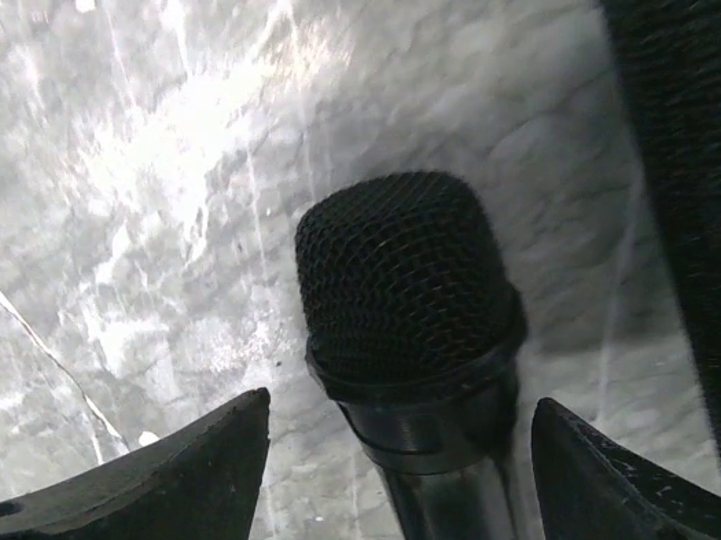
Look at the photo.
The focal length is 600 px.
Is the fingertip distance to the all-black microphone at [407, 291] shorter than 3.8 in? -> yes
